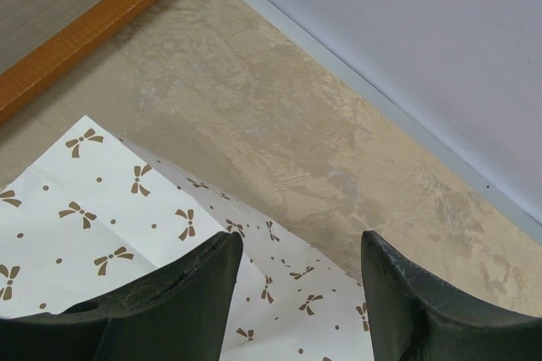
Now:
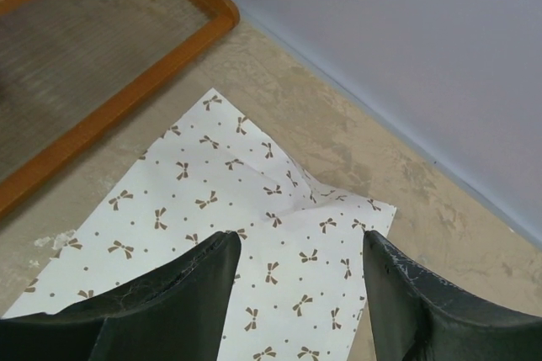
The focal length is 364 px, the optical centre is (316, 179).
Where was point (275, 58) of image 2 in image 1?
[250, 32]
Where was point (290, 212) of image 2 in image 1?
hidden
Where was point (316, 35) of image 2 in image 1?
out of view
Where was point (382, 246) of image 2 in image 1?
on the gripper
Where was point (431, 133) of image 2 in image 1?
[486, 150]
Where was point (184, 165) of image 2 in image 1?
[12, 270]
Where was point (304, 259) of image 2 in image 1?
out of view
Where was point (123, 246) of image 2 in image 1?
out of view
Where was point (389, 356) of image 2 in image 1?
on the gripper
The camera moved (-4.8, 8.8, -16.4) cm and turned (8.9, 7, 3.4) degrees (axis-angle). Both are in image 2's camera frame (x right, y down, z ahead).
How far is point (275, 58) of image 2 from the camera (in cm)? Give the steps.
Match in image 1: (250, 32)
Lens distortion: small
Corrected for the turn = (250, 32) rotated by (-8.9, -7, -3.4) degrees = (200, 96)
Disparity in x = 200 − 275 = -75 px
Pixels from centre = 200 − 316 = -116 px
Depth = (focal length × move right − pixels from centre × move ahead) ÷ disparity = (364 × (-4.8) − (-116) × (-16.4)) ÷ (-75) = (-1747.2 − 1902.4) ÷ (-75) = -3649.6 ÷ (-75) = 48.7 cm
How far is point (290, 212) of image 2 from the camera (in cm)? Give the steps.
Match in image 1: hidden, so can't triangulate
Depth by eye ≈ 31.5 cm
